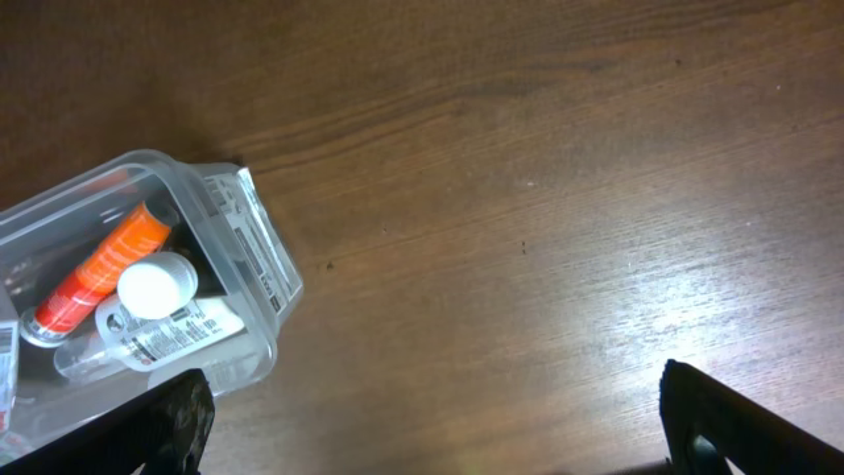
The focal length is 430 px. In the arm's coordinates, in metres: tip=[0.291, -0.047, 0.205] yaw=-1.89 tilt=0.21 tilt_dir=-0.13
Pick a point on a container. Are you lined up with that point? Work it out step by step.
Container: at (36, 226)
Where the gripper would land: (432, 219)
Gap right in the picture ≈ -0.225 m
Gap up in the picture ≈ 0.007 m
Picture right, in the arm's axes = (cos(yaw), sin(yaw)) = (cos(-1.89), sin(-1.89)) = (-0.314, -0.949)
Picture up, in the arm's axes = (-sin(yaw), cos(yaw)) = (0.949, -0.314)
Move = gap right × picture right + gap up × picture up = -0.225 × (-0.314, -0.949) + 0.007 × (0.949, -0.314) = (0.077, 0.211) m
Goal = tip + move = (0.291, -0.047) + (0.077, 0.211) = (0.368, 0.164) m
Length of the move = √(0.077² + 0.211²) = 0.225 m
Lined up (within 0.02 m)? 0.225 ≥ 0.02, so no
